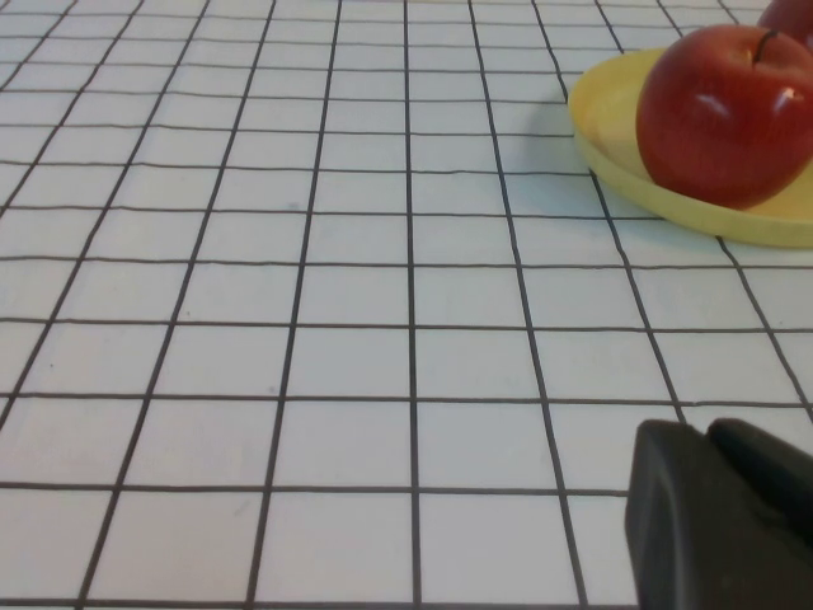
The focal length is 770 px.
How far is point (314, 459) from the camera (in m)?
0.26
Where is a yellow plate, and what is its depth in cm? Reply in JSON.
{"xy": [605, 94], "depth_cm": 45.0}
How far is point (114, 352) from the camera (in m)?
0.30
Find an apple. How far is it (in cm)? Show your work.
Location: (724, 121)
Endpoints: (724, 26), (724, 205)
Span in pixels = 205 - 26 = 179 px
Actual span ~ 8.1 cm
Depth = focal length * actual span / span in pixels = 770 * 8.1 / 179 = 34.8 cm
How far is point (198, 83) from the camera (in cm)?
47.4
